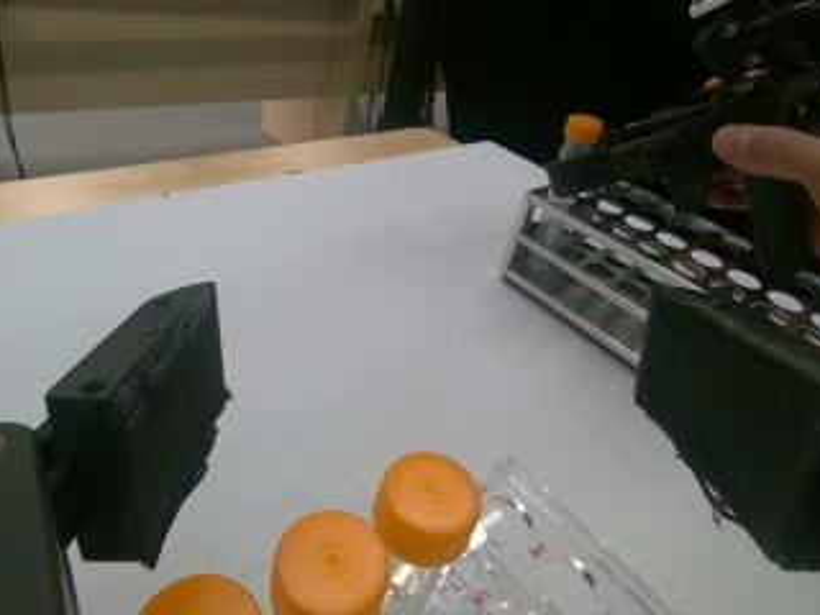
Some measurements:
width of the orange cap at (429, 493) (metres)? No need to be exact.
Answer: 0.02
